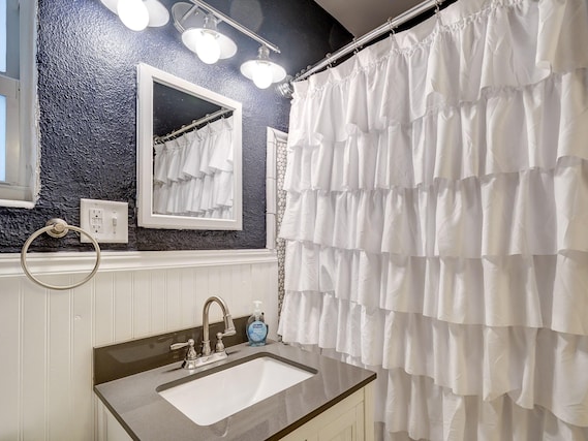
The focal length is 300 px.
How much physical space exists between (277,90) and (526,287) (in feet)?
4.42

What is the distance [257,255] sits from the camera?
142 cm

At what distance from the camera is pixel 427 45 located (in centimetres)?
107

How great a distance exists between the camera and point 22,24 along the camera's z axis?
88cm

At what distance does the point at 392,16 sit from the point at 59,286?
220 cm

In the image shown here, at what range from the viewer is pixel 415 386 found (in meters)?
1.08

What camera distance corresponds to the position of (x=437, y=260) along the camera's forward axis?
1.04 metres

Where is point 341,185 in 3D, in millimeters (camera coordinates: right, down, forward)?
(211, -154, 1305)

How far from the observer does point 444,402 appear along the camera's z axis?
0.99m

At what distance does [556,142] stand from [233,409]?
4.27ft

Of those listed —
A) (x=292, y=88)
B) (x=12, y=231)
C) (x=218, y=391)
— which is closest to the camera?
(x=12, y=231)

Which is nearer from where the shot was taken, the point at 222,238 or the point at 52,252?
the point at 52,252

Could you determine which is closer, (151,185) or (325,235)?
(151,185)

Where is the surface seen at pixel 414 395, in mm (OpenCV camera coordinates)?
(449, 645, 1087)

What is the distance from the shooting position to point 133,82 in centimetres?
105

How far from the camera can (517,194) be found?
0.87 meters

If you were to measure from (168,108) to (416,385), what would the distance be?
1.38 m

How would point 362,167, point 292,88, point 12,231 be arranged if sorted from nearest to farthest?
point 12,231
point 362,167
point 292,88

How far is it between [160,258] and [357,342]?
0.85m

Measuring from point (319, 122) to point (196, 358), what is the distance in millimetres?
1083

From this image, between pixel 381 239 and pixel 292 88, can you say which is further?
pixel 292 88

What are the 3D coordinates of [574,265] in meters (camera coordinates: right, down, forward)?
(0.75, 0.12, 0.76)

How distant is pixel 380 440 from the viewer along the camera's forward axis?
1.25 meters
